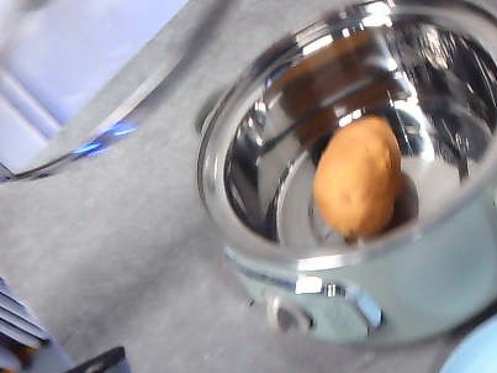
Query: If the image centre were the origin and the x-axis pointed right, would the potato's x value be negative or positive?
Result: positive
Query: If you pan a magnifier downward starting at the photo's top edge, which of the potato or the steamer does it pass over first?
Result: the potato
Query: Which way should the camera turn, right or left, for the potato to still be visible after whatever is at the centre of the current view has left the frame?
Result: right
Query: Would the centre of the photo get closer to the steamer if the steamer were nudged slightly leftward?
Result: yes
